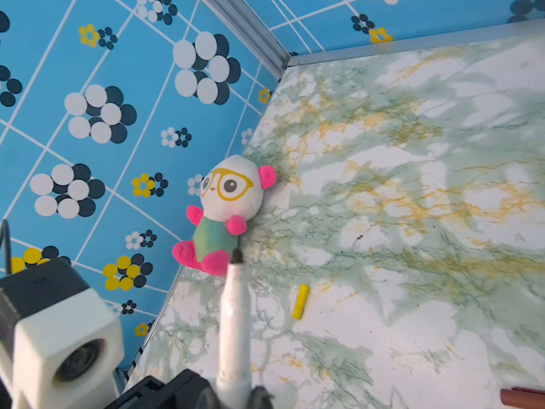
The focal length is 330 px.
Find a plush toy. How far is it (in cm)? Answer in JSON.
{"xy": [235, 182], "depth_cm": 52.4}
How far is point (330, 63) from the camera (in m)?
0.567
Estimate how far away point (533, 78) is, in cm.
32.8
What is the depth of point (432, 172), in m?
0.367
